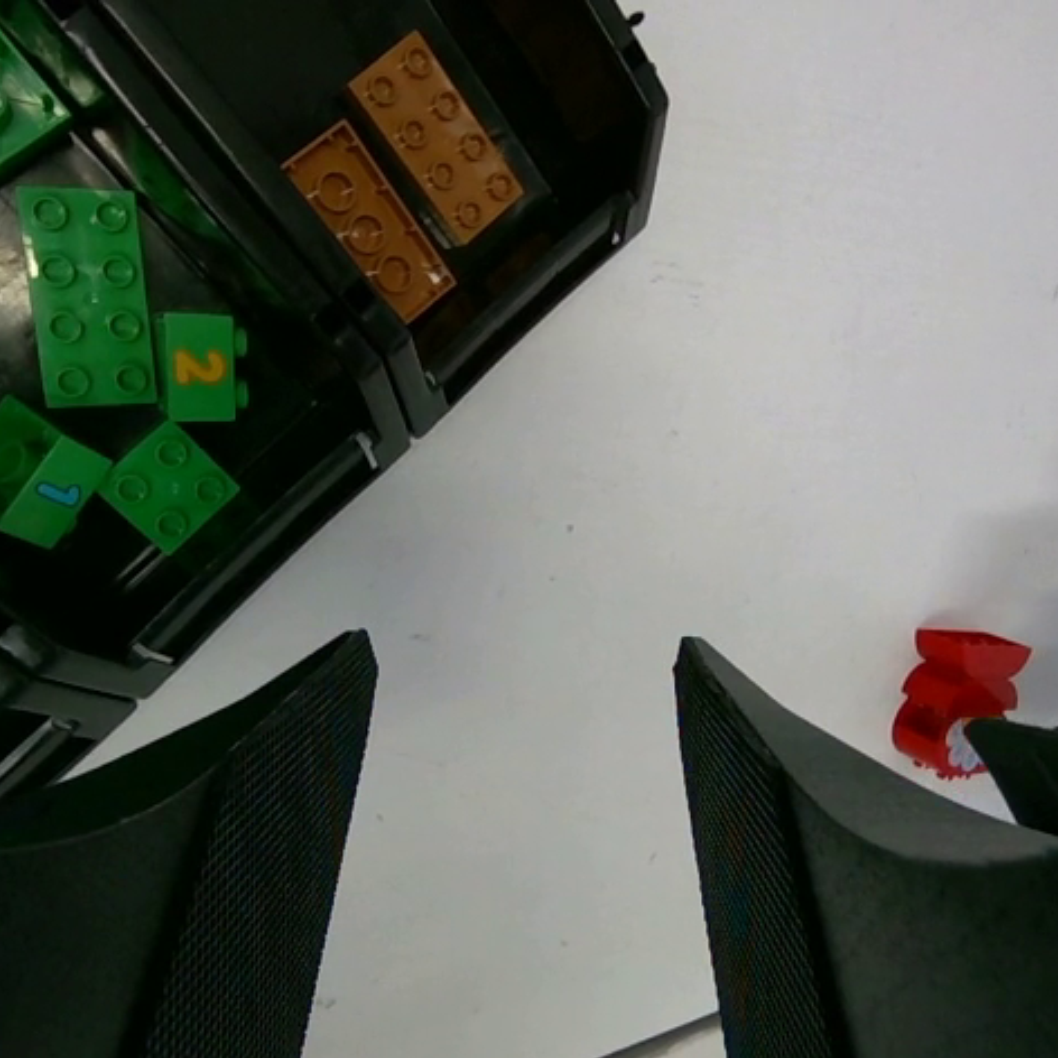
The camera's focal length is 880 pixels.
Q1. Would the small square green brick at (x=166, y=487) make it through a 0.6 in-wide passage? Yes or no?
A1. no

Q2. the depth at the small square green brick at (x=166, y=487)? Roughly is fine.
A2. 27 cm

